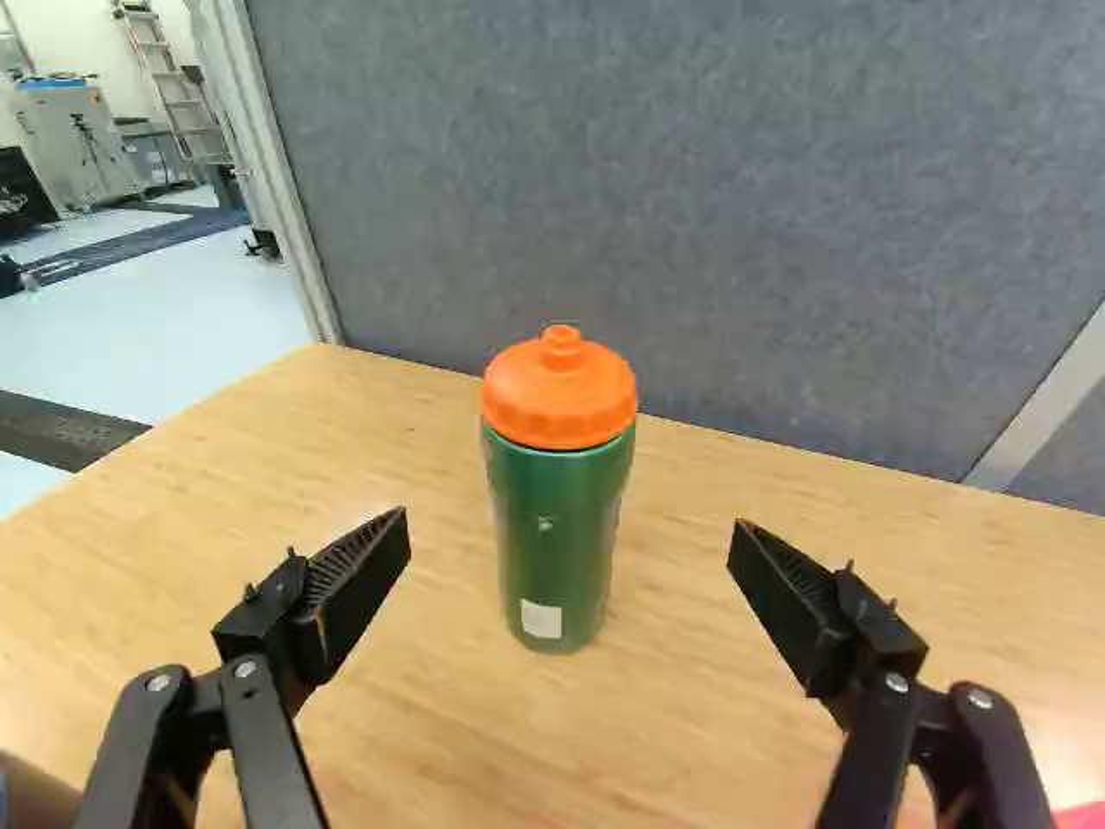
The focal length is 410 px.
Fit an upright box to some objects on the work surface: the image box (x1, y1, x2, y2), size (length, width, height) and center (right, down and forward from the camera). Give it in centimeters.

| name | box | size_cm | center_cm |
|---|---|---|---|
| green water bottle | [482, 325, 637, 653] | [6.4, 5.2, 21.7] | [0.2, 6.7, 22.8] |

